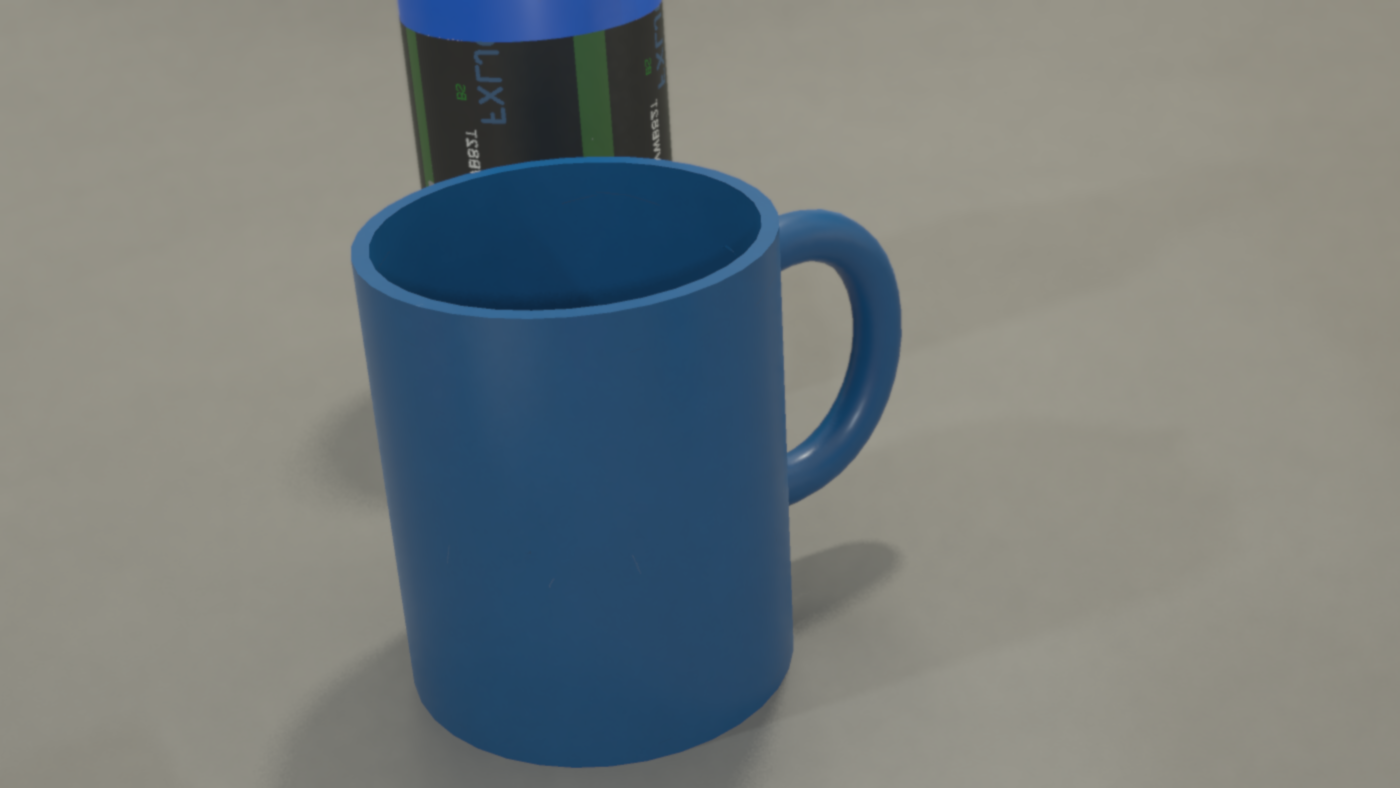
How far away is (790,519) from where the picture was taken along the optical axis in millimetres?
387

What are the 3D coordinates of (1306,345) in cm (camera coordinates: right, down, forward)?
(14.9, -1.2, 44.8)

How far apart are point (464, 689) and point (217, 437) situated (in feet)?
0.47

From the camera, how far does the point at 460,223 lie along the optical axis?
0.34 m

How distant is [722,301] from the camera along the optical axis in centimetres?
28.8

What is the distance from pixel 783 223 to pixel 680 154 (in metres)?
0.27

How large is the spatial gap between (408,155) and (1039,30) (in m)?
0.25

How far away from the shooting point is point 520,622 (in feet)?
1.00

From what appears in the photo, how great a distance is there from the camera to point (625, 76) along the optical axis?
0.39 metres

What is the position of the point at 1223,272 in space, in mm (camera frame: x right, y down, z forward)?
(141, -33, 490)

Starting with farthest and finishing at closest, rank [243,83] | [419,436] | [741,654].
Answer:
[243,83], [741,654], [419,436]

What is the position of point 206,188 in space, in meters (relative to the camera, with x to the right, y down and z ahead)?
(-0.160, -0.067, 0.591)

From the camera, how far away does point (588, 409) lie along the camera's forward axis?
0.28 metres

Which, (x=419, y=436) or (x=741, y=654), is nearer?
(x=419, y=436)

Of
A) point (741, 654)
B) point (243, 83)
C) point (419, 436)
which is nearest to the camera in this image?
point (419, 436)

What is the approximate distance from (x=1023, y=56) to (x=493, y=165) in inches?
13.38

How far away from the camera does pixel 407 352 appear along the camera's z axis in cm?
29.1

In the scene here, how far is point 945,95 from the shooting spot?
63.8 cm

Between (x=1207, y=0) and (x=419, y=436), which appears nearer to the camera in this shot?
(x=419, y=436)

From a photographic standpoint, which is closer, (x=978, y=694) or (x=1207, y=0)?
(x=978, y=694)

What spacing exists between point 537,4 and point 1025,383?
0.497 feet

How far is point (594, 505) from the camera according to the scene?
29.3cm

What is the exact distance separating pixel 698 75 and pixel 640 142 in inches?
11.31
